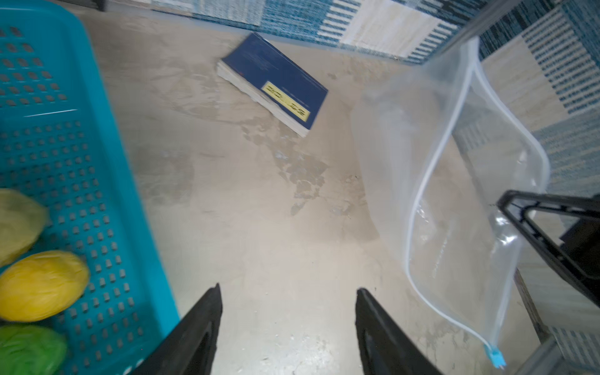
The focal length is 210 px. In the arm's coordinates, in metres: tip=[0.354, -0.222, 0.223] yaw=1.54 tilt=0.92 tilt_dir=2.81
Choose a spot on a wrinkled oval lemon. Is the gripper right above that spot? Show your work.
Wrinkled oval lemon: pixel (44, 282)
Where the gripper would land: (227, 286)
Gap right in the picture ≈ -0.158 m
Gap up in the picture ≈ 0.007 m
Picture right, in the arm's axes = (cos(yaw), sin(yaw)) = (cos(1.54), sin(1.54)) = (0.031, 1.000)
Picture up, in the arm's axes = (-sin(yaw), cos(yaw)) = (-1.000, 0.031)
Move = gap right * picture right + gap up * picture up = -0.158 * (0.031, 1.000) + 0.007 * (-1.000, 0.031) = (-0.012, -0.158) m
New position = tip + move = (0.354, -0.222) + (-0.012, -0.158) = (0.342, -0.380) m
Length of the move = sqrt((-0.012)^2 + (-0.158)^2) = 0.158 m
Lined up (within 0.02 m)? 0.158 >= 0.02, so no
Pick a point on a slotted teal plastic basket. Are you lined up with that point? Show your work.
Slotted teal plastic basket: pixel (63, 163)
Where the gripper would land: (227, 286)
Gap right in the picture ≈ -0.197 m
Gap up in the picture ≈ 0.124 m
Picture right, in the arm's axes = (cos(yaw), sin(yaw)) = (cos(1.54), sin(1.54)) = (0.031, 1.000)
Picture up, in the arm's axes = (-sin(yaw), cos(yaw)) = (-1.000, 0.031)
Move = gap right * picture right + gap up * picture up = -0.197 * (0.031, 1.000) + 0.124 * (-1.000, 0.031) = (-0.130, -0.193) m
New position = tip + move = (0.354, -0.222) + (-0.130, -0.193) = (0.224, -0.415) m
Length of the move = sqrt((-0.130)^2 + (-0.193)^2) = 0.233 m
Lined up (within 0.02 m)? 0.233 >= 0.02, so no
